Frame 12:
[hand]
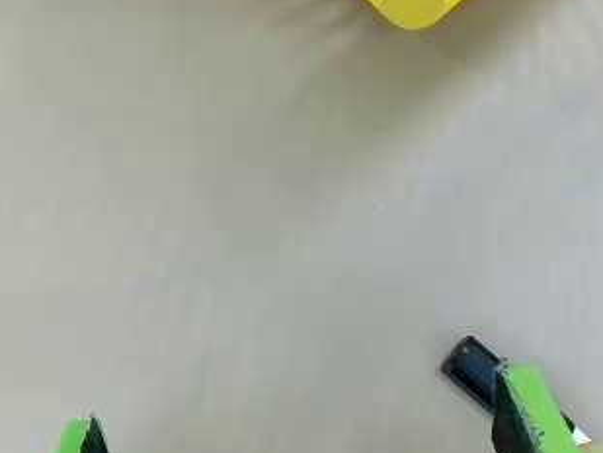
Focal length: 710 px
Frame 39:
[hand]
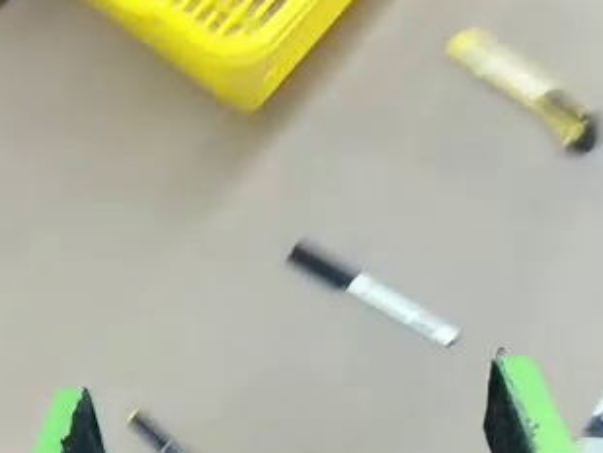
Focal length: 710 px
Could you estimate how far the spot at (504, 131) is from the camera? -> 548 millimetres
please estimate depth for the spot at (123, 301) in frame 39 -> 516 millimetres
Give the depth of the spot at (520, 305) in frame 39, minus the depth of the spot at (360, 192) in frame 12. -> 273 millimetres
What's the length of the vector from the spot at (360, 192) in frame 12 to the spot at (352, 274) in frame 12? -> 29 millimetres
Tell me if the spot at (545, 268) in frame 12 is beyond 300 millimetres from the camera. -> No
